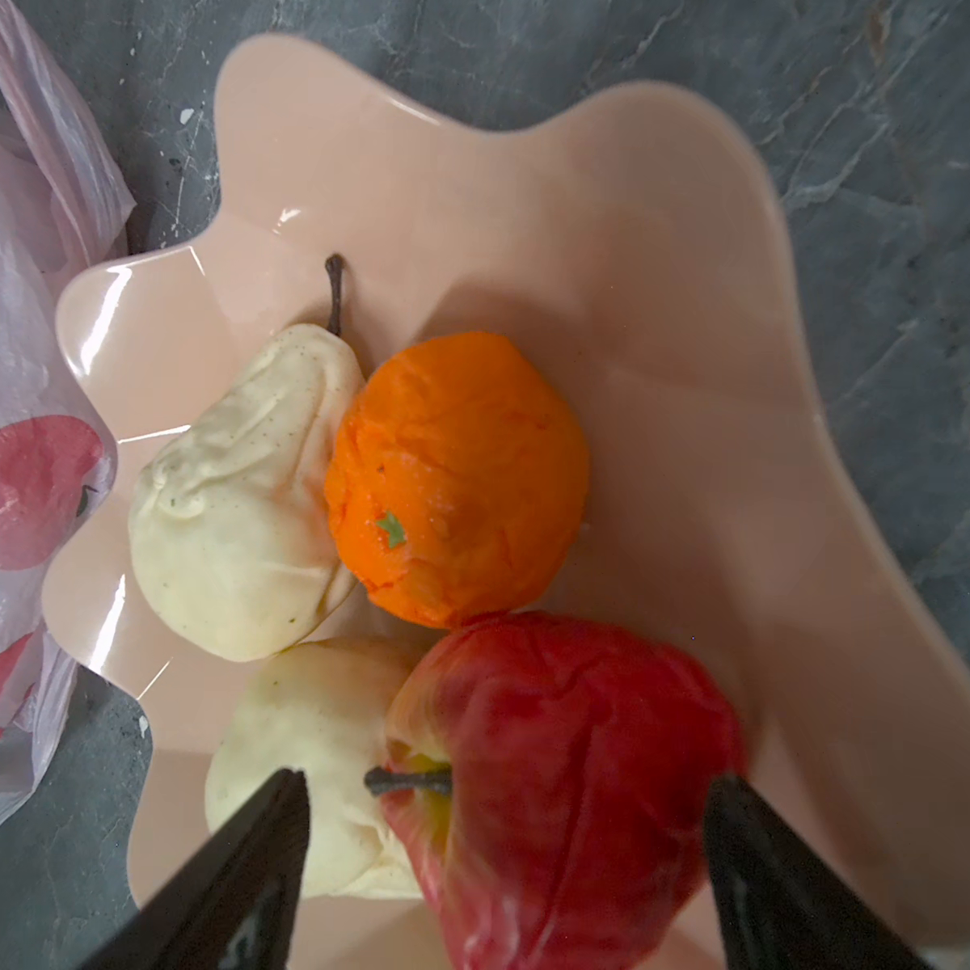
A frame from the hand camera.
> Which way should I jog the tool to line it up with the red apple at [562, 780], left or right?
Right.
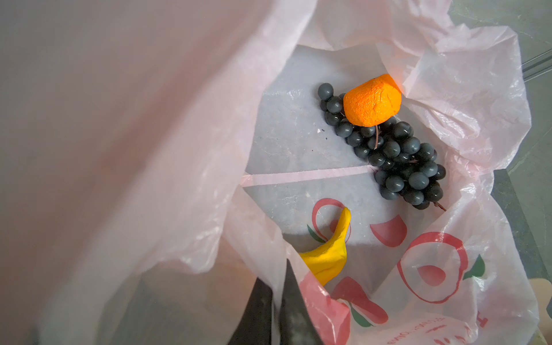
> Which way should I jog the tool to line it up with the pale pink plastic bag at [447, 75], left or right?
Right.
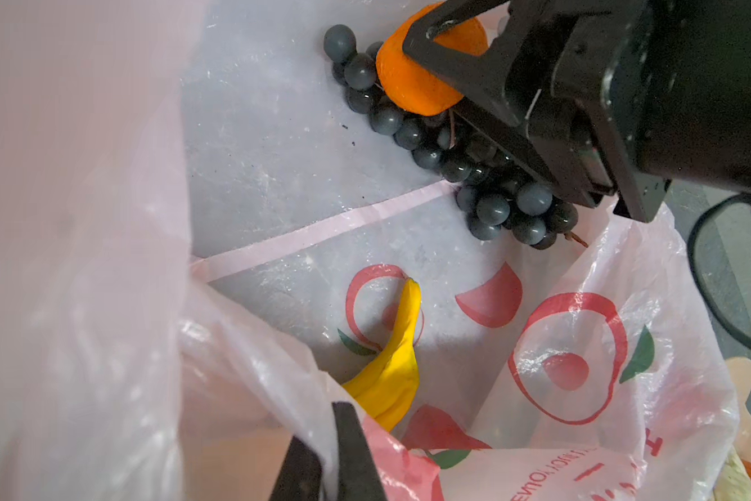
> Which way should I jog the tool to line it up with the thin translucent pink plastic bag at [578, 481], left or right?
Right.
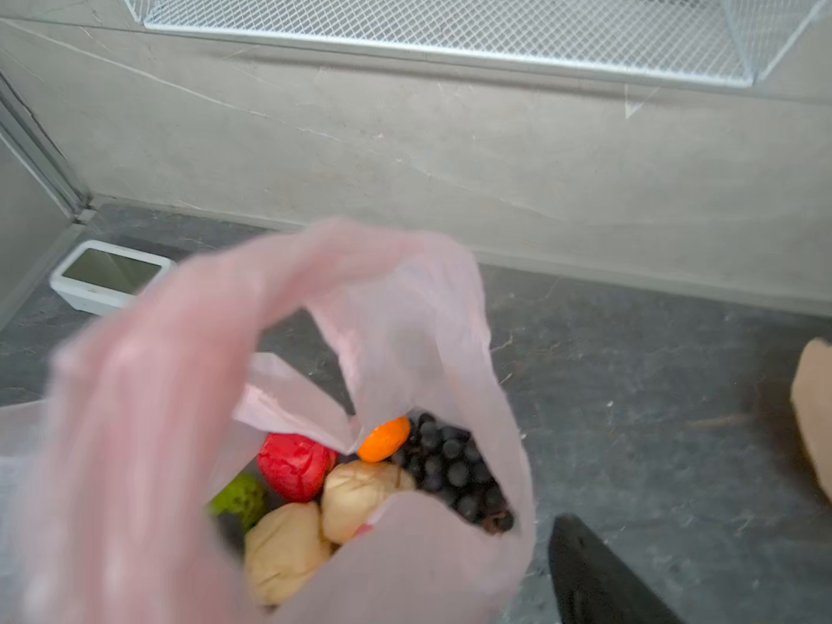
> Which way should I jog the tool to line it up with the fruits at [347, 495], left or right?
Left.
